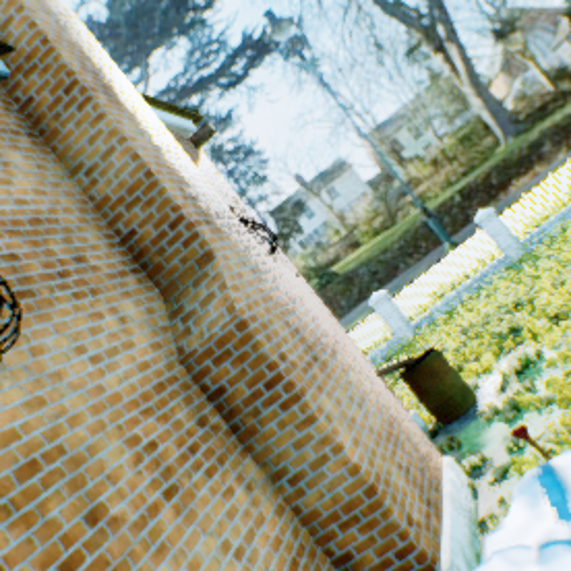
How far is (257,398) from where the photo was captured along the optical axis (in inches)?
284

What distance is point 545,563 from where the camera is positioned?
4.36 metres

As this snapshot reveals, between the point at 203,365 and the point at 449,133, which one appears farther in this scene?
the point at 449,133

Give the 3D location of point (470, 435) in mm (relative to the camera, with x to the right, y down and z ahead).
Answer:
(3261, 2638, 12035)

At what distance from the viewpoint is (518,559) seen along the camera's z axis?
14.9ft

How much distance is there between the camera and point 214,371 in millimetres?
7319

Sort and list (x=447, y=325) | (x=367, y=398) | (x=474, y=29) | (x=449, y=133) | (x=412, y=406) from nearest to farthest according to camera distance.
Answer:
(x=367, y=398) → (x=412, y=406) → (x=447, y=325) → (x=474, y=29) → (x=449, y=133)

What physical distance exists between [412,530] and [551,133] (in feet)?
247

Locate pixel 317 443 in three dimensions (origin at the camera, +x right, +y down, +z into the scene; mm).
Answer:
(322, 1659, 7105)

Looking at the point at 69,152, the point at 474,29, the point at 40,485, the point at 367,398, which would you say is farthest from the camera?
the point at 474,29

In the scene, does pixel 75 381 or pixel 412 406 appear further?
pixel 412 406

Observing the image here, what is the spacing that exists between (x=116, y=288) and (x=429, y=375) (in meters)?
8.01

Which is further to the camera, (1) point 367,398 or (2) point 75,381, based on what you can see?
(1) point 367,398

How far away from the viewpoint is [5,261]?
236 inches

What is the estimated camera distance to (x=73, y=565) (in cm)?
443

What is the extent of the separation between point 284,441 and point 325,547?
1.21 meters

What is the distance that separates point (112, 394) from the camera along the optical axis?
6.00 metres

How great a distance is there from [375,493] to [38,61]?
6.54 m

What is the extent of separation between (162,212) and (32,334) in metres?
2.78

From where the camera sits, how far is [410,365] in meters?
14.5

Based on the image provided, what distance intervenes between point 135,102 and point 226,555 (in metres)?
6.43

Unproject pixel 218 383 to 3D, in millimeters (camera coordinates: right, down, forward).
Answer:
(-755, 1067, 7319)

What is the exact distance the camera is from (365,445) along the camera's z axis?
764 cm
